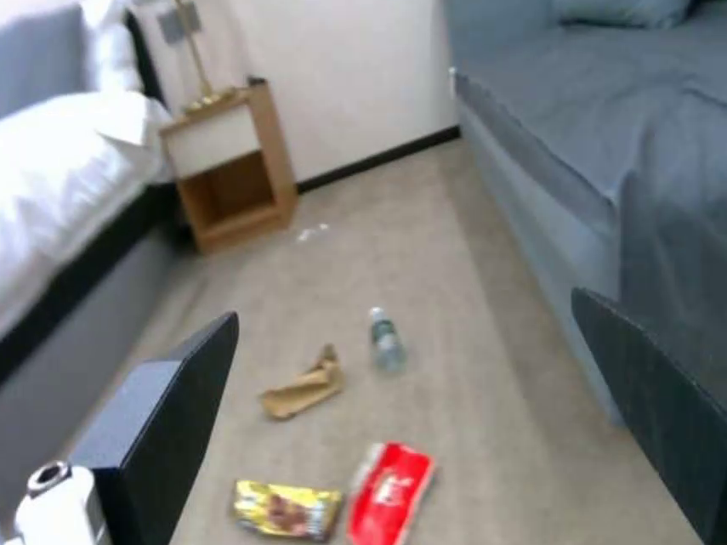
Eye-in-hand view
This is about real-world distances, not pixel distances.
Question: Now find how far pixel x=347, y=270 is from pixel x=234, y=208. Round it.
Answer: about 0.9 meters

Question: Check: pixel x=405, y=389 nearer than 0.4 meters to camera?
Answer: nope

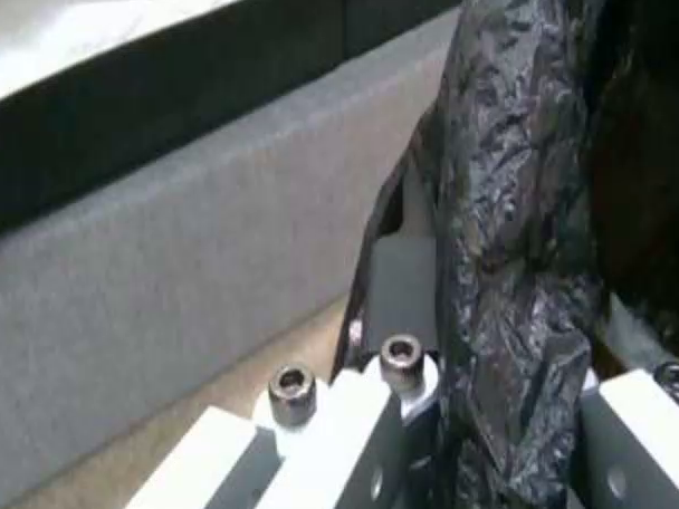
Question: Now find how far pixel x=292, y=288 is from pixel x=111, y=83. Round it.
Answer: about 0.2 meters

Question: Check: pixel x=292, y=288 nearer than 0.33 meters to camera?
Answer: nope

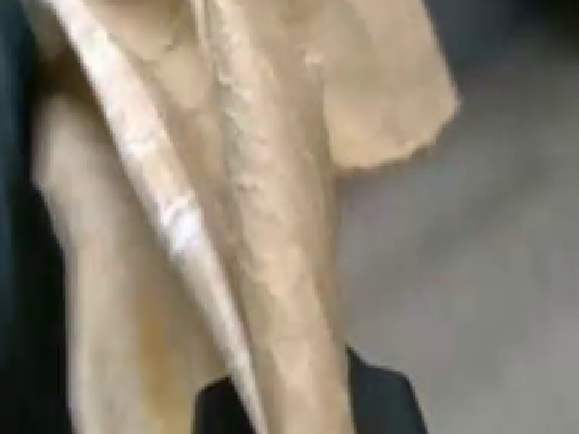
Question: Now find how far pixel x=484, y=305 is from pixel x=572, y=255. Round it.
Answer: about 0.1 meters

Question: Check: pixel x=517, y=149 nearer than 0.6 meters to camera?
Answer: nope

